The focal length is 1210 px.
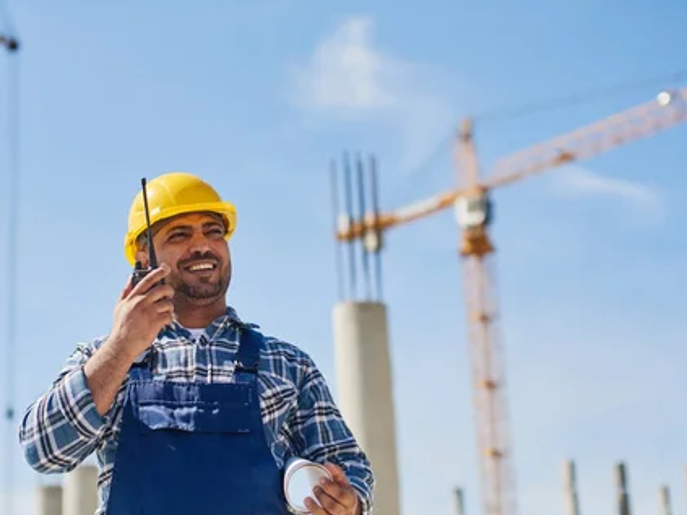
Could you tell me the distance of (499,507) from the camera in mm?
39748

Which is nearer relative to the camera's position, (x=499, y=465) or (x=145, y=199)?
(x=145, y=199)

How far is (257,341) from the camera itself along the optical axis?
8.87 ft

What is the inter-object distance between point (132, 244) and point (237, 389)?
63cm

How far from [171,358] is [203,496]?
0.38m

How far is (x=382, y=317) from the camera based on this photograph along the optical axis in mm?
9486

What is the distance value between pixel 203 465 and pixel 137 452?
148 mm

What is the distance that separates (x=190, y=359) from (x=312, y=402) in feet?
1.01

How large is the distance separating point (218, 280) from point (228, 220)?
289 mm

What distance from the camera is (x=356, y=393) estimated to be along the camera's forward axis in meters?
9.17

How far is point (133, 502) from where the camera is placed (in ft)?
7.84

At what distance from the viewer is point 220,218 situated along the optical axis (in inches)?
115

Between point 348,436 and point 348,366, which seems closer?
point 348,436

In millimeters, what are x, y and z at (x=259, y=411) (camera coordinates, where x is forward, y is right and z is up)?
(2528, -177, -323)

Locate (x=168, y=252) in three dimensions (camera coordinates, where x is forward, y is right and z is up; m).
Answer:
(2.80, -0.41, 0.01)

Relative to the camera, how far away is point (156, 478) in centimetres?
239

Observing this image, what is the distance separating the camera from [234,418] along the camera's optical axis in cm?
248

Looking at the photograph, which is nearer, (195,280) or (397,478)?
(195,280)

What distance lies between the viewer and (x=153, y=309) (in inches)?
94.4

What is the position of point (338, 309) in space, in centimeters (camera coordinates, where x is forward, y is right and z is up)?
(949, -4, -41)

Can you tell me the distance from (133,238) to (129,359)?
2.07 ft

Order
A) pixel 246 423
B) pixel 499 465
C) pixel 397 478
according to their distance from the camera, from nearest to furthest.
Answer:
pixel 246 423 < pixel 397 478 < pixel 499 465

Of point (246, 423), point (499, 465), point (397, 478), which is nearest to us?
point (246, 423)
